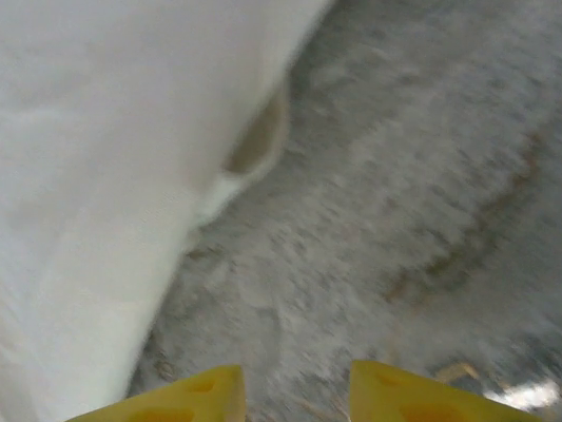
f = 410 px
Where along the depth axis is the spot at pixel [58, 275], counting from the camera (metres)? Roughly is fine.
0.17 metres

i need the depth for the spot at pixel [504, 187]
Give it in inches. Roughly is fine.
4 inches

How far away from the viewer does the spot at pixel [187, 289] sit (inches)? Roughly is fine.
6 inches

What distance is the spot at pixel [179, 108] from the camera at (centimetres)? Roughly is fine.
13 centimetres

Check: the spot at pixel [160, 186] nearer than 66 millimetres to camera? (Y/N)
N

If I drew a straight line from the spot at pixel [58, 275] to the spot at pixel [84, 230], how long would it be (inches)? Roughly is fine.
1 inch

